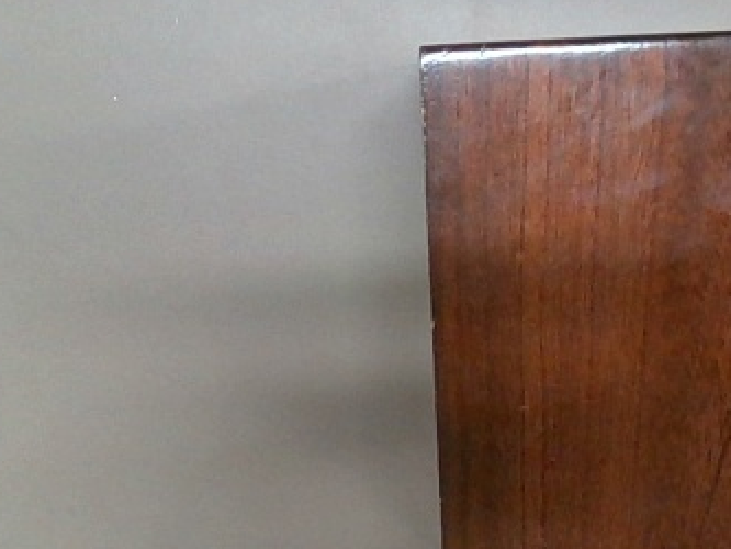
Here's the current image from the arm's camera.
- the surface at (486,255) distance from lens: 34.7 cm.
- the surface at (145,468) distance from lens: 60.0 cm.
- the surface at (468,385) distance from lens: 35.9 cm.
- the surface at (721,435) distance from lens: 35.6 cm.
- the surface at (677,9) distance from lens: 51.8 cm.
